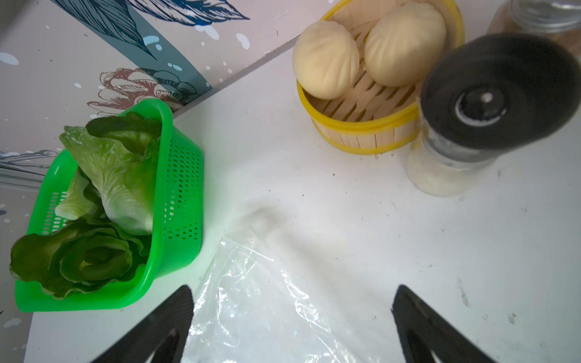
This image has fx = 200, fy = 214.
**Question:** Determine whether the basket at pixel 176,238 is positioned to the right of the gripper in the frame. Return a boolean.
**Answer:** False

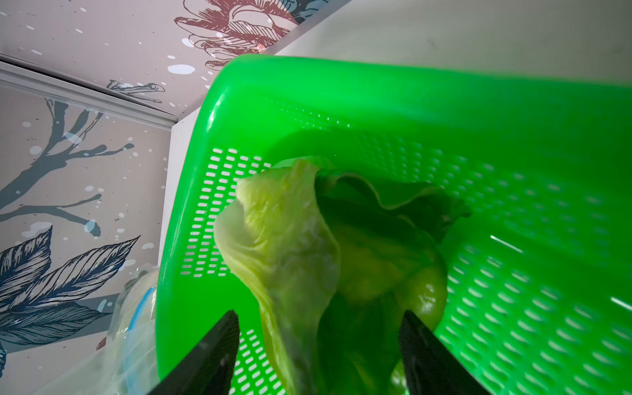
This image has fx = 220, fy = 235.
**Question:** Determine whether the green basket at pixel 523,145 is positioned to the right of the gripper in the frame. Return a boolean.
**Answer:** True

